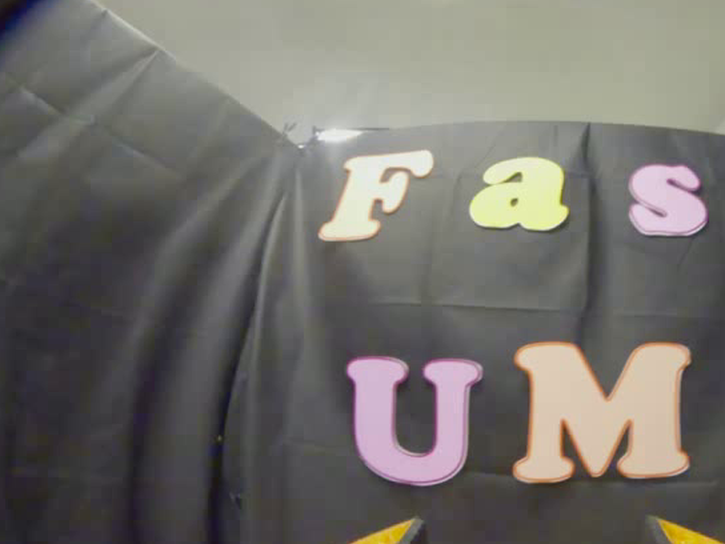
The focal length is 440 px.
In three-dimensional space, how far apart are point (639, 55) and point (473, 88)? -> 95.5 centimeters
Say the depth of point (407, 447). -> 85.8 centimeters
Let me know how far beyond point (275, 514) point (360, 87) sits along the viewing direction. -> 163.3 centimeters
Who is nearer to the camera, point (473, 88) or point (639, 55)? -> point (639, 55)
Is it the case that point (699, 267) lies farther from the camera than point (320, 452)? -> nope
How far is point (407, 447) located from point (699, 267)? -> 79.2 centimeters
